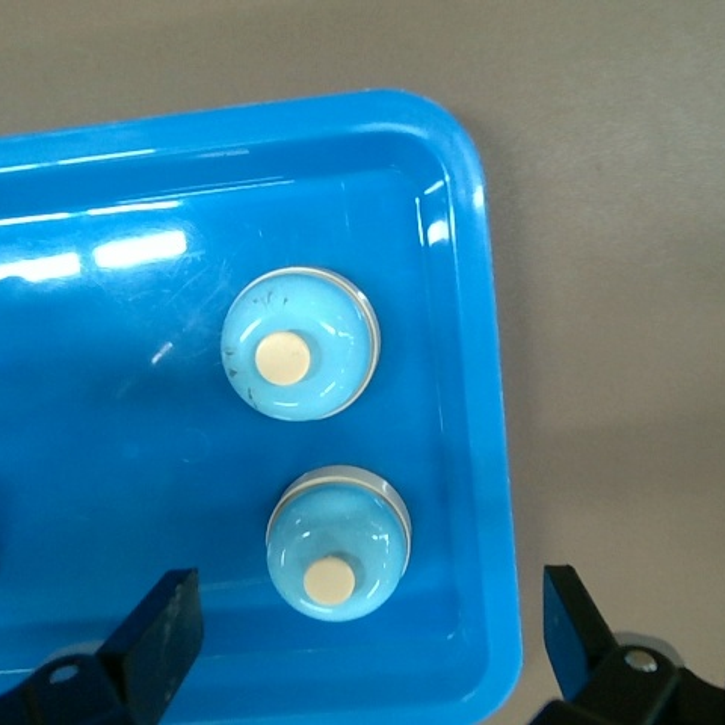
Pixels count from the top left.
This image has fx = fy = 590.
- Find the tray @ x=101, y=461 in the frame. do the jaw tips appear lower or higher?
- The jaw tips are lower in the frame.
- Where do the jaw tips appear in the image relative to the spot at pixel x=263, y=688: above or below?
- The jaw tips appear above the spot at pixel x=263, y=688 in the image.
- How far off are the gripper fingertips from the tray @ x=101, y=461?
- About 6.5 in straight-line.
